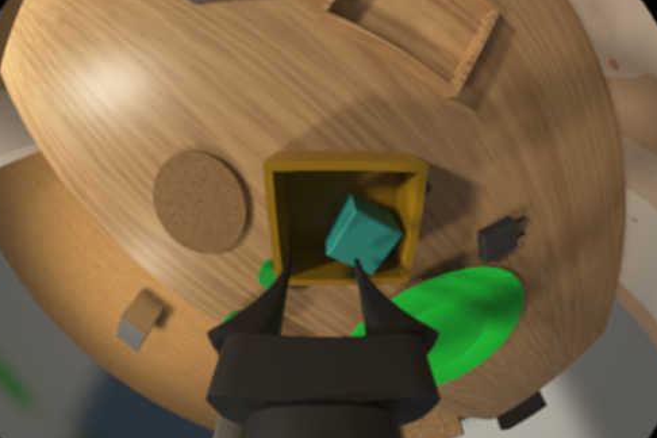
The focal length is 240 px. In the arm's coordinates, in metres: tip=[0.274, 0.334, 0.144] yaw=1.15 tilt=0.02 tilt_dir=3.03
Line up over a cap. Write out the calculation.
Cap: pixel (266, 273)
Where the gripper would land: (323, 229)
Offset right in the image ≈ -0.049 m
Offset up in the image ≈ -0.037 m
Image right, in the arm's axes = (cos(yaw), sin(yaw)) = (cos(1.15), sin(1.15)) = (0.408, 0.913)
Image up, in the arm's axes = (-sin(yaw), cos(yaw)) = (-0.913, 0.408)
Move = offset right * image right + offset up * image up = -0.049 * (0.408, 0.913) + (-0.037) * (-0.913, 0.408) = (0.014, -0.060) m
Target = tip + move = (0.274, 0.334) + (0.014, -0.060) = (0.288, 0.274) m
Distance to move = sqrt(0.014^2 + (-0.060)^2) = 0.062 m
Lined up before the move (within 0.02 m)? 0.062 >= 0.02, so no
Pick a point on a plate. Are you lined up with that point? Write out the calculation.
Plate: pixel (464, 317)
Where the gripper would land: (323, 229)
Offset right in the image ≈ 0.172 m
Offset up in the image ≈ -0.120 m
Image right, in the arm's axes = (cos(yaw), sin(yaw)) = (cos(1.15), sin(1.15)) = (0.408, 0.913)
Image up, in the arm's axes = (-sin(yaw), cos(yaw)) = (-0.913, 0.408)
Move = offset right * image right + offset up * image up = 0.172 * (0.408, 0.913) + (-0.120) * (-0.913, 0.408) = (0.180, 0.108) m
Target = tip + move = (0.274, 0.334) + (0.180, 0.108) = (0.454, 0.442) m
Distance to move = sqrt(0.180^2 + 0.108^2) = 0.210 m
Lined up (within 0.02 m)? 0.210 >= 0.02, so no
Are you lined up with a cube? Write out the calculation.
Cube: pixel (361, 233)
Where the gripper would land: (323, 229)
Offset right in the image ≈ 0.024 m
Offset up in the image ≈ 0.016 m
Image right, in the arm's axes = (cos(yaw), sin(yaw)) = (cos(1.15), sin(1.15)) = (0.408, 0.913)
Image up, in the arm's axes = (-sin(yaw), cos(yaw)) = (-0.913, 0.408)
Move = offset right * image right + offset up * image up = 0.024 * (0.408, 0.913) + 0.016 * (-0.913, 0.408) = (-0.005, 0.028) m
Target = tip + move = (0.274, 0.334) + (-0.005, 0.028) = (0.269, 0.362) m
Distance to move = sqrt((-0.005)^2 + 0.028^2) = 0.028 m
Lined up (within 0.02 m)? 0.028 >= 0.02, so no
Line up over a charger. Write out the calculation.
Charger: pixel (499, 238)
Where the gripper would land: (323, 229)
Offset right in the image ≈ 0.165 m
Offset up in the image ≈ -0.004 m
Image right, in the arm's axes = (cos(yaw), sin(yaw)) = (cos(1.15), sin(1.15)) = (0.408, 0.913)
Image up, in the arm's axes = (-sin(yaw), cos(yaw)) = (-0.913, 0.408)
Move = offset right * image right + offset up * image up = 0.165 * (0.408, 0.913) + (-0.004) * (-0.913, 0.408) = (0.071, 0.149) m
Target = tip + move = (0.274, 0.334) + (0.071, 0.149) = (0.345, 0.483) m
Distance to move = sqrt(0.071^2 + 0.149^2) = 0.165 m
Lined up before the move (within 0.02 m)? 0.165 >= 0.02, so no
